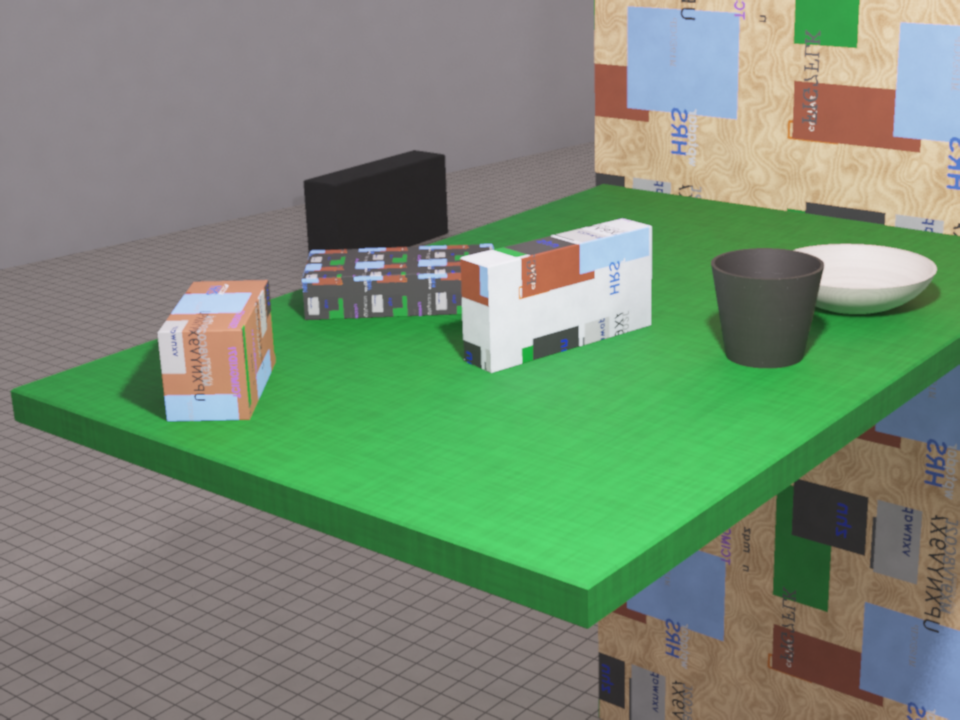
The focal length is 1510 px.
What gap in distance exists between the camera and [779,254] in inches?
49.48

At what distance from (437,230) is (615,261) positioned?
3.282m

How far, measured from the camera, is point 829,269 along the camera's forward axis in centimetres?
141.6

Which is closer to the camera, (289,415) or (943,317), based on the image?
(289,415)

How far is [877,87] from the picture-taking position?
1.582 metres

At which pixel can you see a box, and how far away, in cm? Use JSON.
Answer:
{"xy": [217, 351], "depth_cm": 113.0}

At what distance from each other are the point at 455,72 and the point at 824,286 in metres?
4.114

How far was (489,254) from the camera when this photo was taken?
122.9 centimetres

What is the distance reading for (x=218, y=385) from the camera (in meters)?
1.139

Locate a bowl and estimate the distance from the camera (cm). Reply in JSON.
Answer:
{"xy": [868, 274], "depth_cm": 140.8}

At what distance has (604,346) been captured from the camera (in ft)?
4.201

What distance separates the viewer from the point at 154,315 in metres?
3.913

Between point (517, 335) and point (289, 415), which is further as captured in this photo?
point (517, 335)

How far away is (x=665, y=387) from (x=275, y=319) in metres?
0.390

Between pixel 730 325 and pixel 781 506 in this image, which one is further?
pixel 781 506

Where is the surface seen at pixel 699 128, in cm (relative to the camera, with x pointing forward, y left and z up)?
(173.3, -25.2, 26.6)

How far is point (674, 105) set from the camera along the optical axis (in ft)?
5.727

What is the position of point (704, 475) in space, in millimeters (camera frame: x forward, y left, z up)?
(1026, -153, -79)

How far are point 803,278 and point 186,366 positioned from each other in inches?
18.99
